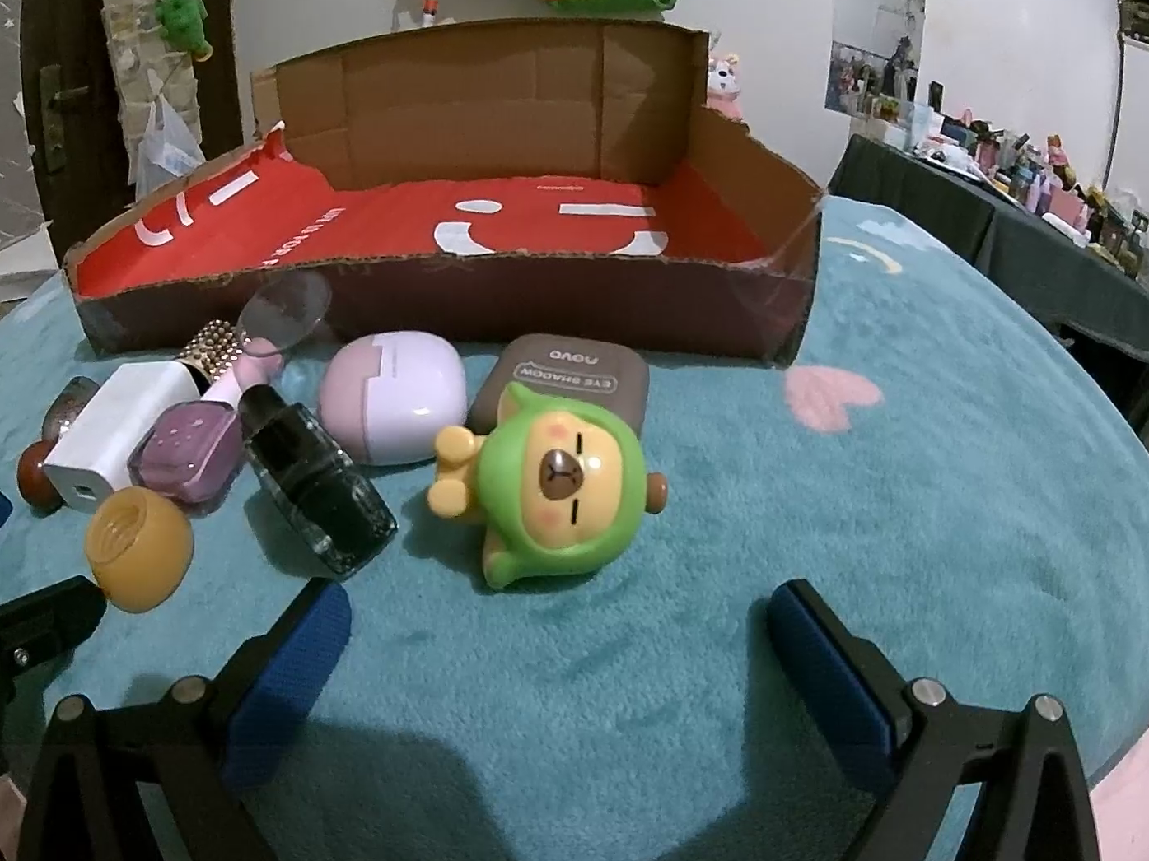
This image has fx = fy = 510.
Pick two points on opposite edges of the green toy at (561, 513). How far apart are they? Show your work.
Physical size ≈ 3.8 cm
Edges: (498, 422), (599, 567)
Size in the image = sqrt((599 - 498)^2 + (567 - 422)^2) = 177 px
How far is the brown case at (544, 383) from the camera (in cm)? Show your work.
Physical size ≈ 4.8 cm
Edges: (484, 383), (648, 384)
Size in the image = sqrt((648 - 484)^2 + (384 - 383)^2) = 164 px
Depth = focal length * physical size / size in the image = 510 * 4.8 / 164 = 14.9 cm
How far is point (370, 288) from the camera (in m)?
0.165
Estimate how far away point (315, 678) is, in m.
0.087
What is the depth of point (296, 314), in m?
0.145
